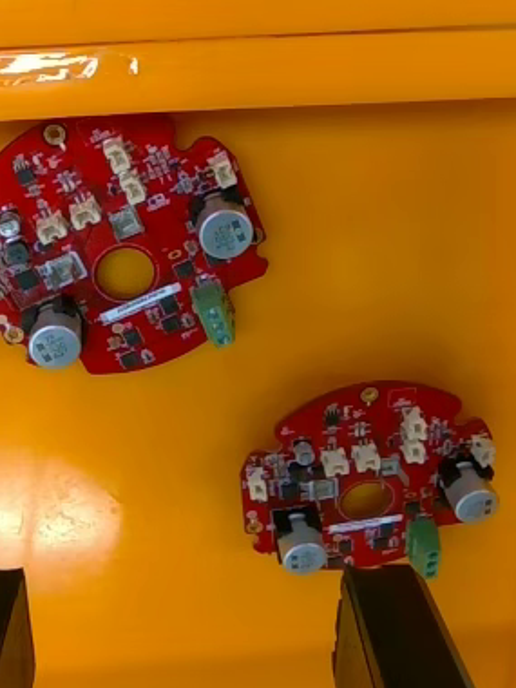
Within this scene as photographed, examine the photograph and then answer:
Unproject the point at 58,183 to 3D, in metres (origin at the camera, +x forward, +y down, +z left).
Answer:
(0.202, -0.047, 0.059)

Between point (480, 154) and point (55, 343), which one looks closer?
point (55, 343)

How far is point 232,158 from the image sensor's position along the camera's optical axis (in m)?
0.209

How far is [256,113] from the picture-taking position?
21.5 cm

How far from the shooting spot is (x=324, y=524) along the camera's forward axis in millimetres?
280

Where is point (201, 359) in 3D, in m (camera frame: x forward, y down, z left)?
(0.248, 0.005, 0.020)

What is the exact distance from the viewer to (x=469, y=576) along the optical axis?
0.310 m

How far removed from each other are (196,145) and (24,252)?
6.1 cm

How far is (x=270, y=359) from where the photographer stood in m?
0.253

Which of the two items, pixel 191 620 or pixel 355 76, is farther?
pixel 191 620

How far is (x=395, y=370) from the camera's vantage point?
26.3cm

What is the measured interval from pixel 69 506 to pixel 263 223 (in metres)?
0.127

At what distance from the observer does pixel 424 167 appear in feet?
0.762

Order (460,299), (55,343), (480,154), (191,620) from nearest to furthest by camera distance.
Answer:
(55,343)
(480,154)
(460,299)
(191,620)

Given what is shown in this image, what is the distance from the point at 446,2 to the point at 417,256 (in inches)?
4.18

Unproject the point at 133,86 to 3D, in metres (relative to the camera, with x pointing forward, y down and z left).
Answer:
(0.146, -0.055, 0.027)

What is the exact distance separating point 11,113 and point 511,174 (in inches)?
6.53

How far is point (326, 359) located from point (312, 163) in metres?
0.070

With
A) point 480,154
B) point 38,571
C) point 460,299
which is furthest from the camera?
point 38,571

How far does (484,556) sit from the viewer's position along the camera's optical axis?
1.007ft

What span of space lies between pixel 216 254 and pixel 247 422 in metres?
0.078

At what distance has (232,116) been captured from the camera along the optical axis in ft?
0.703

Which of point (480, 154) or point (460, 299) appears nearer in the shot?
point (480, 154)
